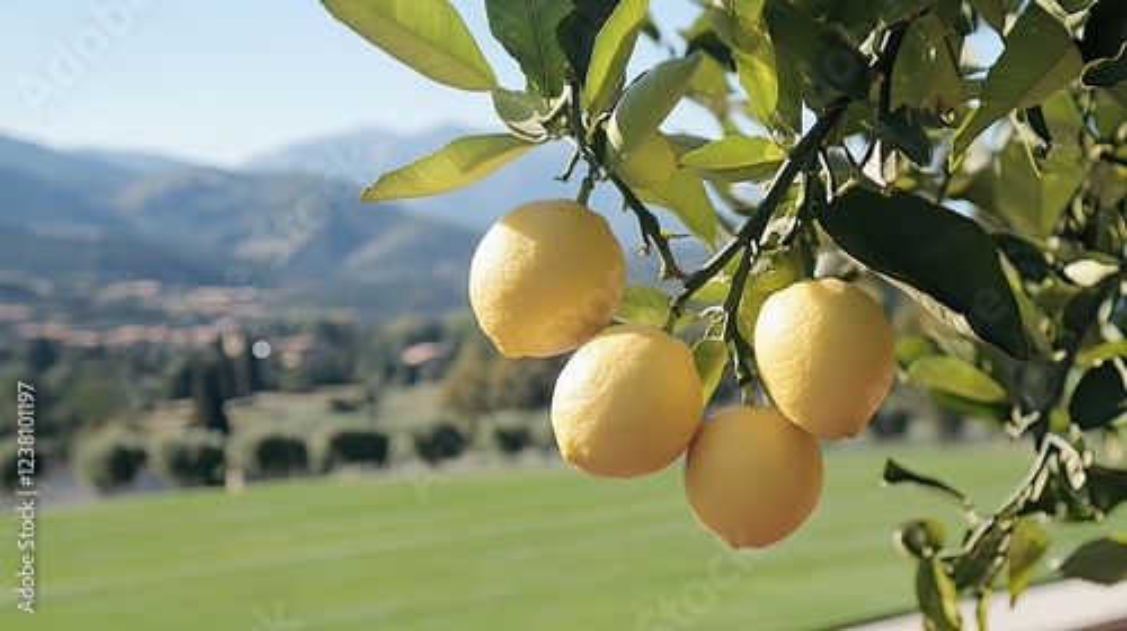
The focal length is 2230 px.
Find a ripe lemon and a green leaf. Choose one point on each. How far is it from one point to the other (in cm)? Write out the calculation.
Ripe lemon: pixel (826, 354), depth ≈ 100.7 cm
Green leaf: pixel (932, 260), depth ≈ 100.5 cm
Difference across the image ≈ 6.4 cm
Depth difference = 100.7 − 100.5 = 0.2 cm
Straight-line distance = √(difference across the image² + depth difference²) = √(6.4² + 0.2²) = 6.4 cm
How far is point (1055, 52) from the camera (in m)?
1.011
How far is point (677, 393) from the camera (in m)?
1.008
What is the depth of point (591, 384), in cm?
101.0
